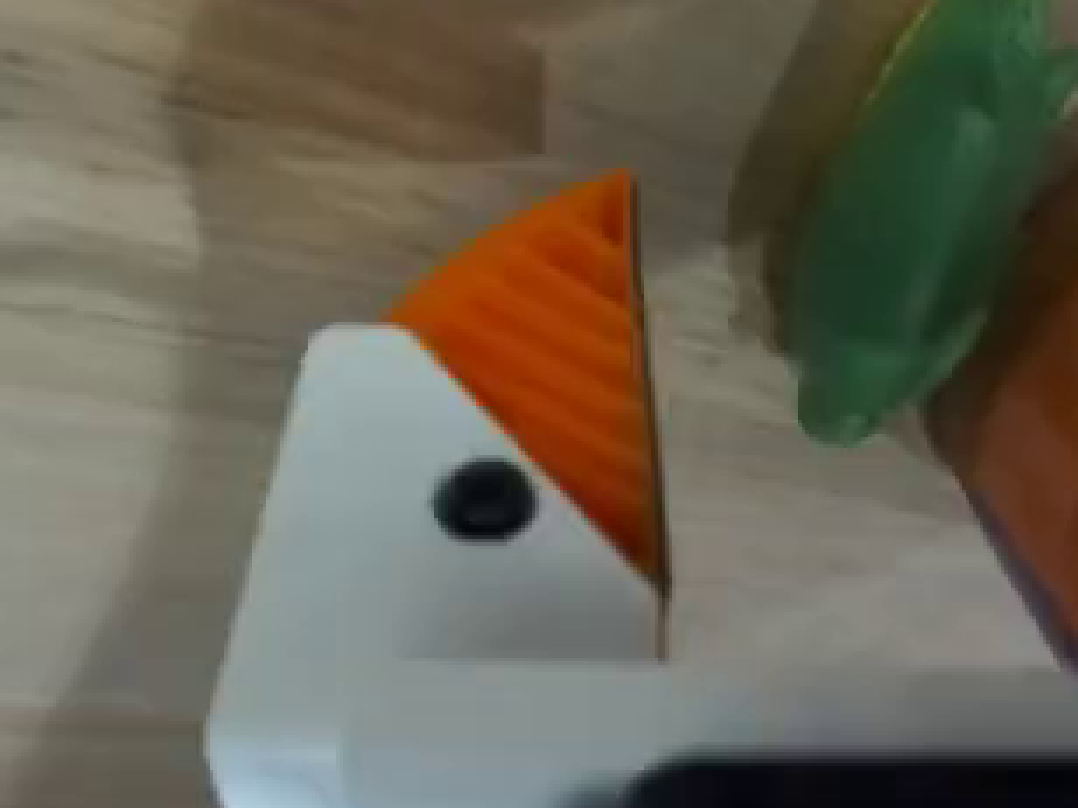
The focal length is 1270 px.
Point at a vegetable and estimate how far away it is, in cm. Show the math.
Location: (918, 225)
Opposite edges: (828, 158), (1016, 234)
Span in pixels = √((1016 − 828)² + (234 − 158)²) = 203 px
True span ≈ 3.7 cm
Depth = focal length × true span / span in pixels = 1270 × 3.7 / 203 = 23.1 cm
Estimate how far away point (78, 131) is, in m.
0.181
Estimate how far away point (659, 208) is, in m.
0.226
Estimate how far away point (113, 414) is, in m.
0.213
